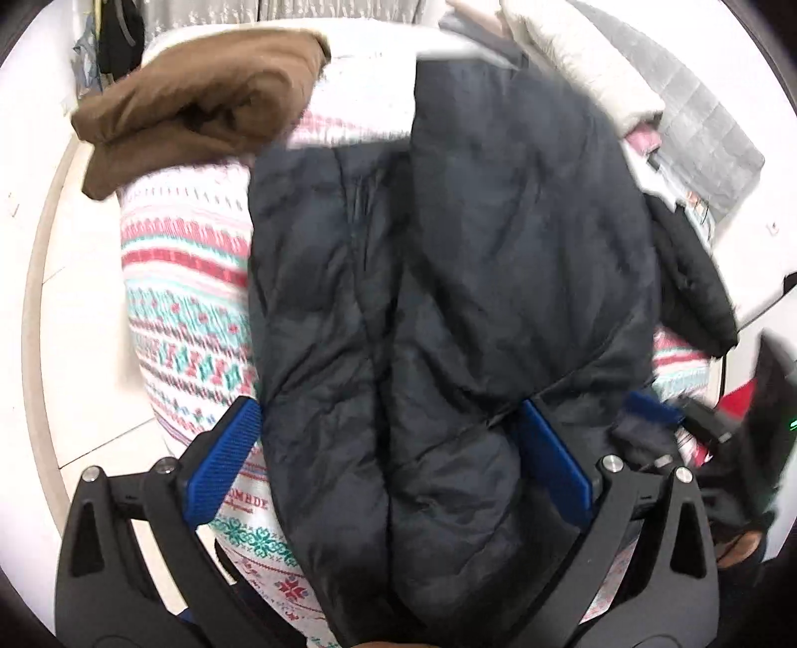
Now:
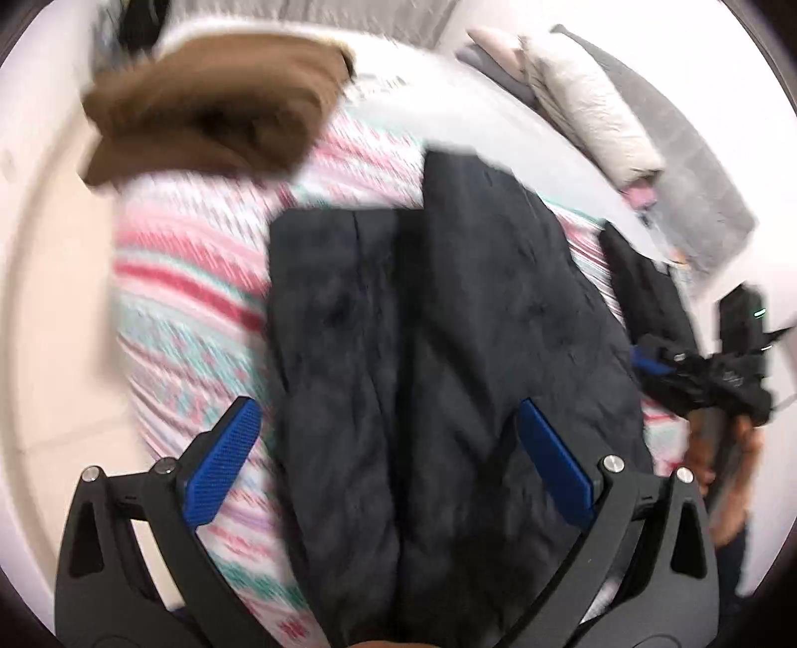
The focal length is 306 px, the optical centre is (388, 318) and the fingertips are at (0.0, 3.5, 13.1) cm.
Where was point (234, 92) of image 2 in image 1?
[206, 83]
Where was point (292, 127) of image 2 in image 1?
[264, 105]
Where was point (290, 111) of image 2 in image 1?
[259, 89]
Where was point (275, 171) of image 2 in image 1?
[259, 151]
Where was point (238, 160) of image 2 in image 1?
[223, 147]
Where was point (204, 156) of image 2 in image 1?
[190, 149]
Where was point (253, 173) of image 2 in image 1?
[239, 156]
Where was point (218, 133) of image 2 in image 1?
[199, 125]
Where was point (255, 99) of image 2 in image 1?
[226, 87]
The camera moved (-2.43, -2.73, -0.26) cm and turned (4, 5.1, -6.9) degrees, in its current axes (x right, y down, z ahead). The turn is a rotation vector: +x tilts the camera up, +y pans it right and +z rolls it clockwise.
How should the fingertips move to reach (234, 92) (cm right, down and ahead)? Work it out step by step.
Same point in image 1: (206, 83)
Lens distortion: too large to triangulate
Depth ≈ 17.7 cm
Right of the camera ≈ -12.7 cm
Down from the camera ≈ -18.7 cm
Offset = (right, down, depth) - fingertips = (-12.7, -18.7, 17.7) - (0.0, 3.5, 13.1) = (-12.7, -22.2, 4.6) cm
Is that point where the fingertips would close? no
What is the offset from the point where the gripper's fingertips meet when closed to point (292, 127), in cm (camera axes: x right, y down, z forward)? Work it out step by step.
Same point in image 1: (264, 105)
Lens distortion: too large to triangulate
Depth ≈ 22.2 cm
Right of the camera ≈ -8.4 cm
Down from the camera ≈ -16.8 cm
Offset = (right, down, depth) - fingertips = (-8.4, -16.8, 22.2) - (0.0, 3.5, 13.1) = (-8.4, -20.3, 9.1) cm
Is that point where the fingertips would close? no
